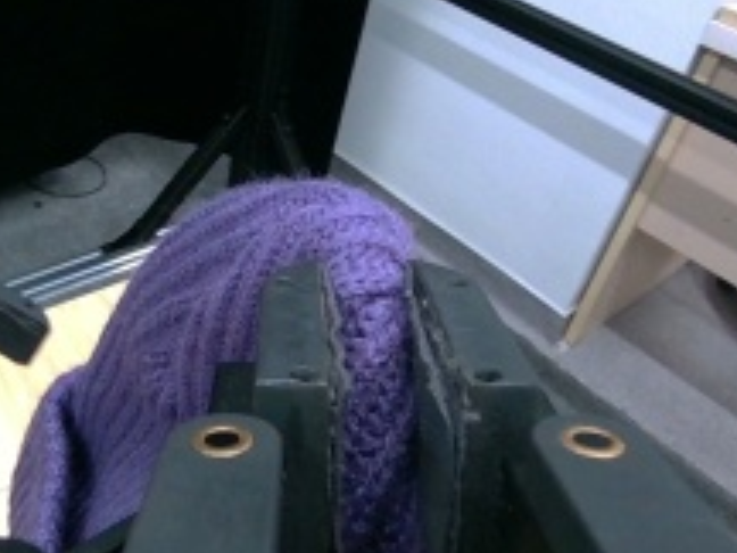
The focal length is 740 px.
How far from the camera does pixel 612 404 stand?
1502 millimetres

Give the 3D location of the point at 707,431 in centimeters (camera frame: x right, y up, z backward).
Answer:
(65.3, -30.1, -149.3)

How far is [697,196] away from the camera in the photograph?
1328mm

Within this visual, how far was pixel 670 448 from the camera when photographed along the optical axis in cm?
144.2

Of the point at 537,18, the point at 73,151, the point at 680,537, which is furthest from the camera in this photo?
the point at 73,151

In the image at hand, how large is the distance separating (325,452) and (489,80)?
150.7 centimetres

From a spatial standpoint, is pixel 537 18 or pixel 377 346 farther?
pixel 537 18

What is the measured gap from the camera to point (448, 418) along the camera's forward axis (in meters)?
0.082

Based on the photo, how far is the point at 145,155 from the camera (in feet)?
6.147

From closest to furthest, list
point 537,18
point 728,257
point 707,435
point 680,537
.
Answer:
point 680,537, point 537,18, point 728,257, point 707,435

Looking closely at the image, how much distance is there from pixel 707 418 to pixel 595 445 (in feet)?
5.291

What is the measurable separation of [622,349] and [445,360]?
1.646 metres

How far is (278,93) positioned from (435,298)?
146.1 centimetres

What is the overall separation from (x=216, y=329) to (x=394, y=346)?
0.040m

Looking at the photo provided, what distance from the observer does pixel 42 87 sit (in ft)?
4.941

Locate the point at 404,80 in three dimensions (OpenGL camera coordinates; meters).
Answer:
(0.076, 0.437, -1.663)

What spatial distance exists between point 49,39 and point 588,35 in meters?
1.044

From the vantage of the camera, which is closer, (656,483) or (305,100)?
(656,483)

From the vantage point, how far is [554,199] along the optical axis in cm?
150.2

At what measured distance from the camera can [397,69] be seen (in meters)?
1.663

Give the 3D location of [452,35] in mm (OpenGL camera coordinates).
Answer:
(167, 491, -1532)

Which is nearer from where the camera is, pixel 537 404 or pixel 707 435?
pixel 537 404

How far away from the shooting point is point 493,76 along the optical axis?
1.497 metres
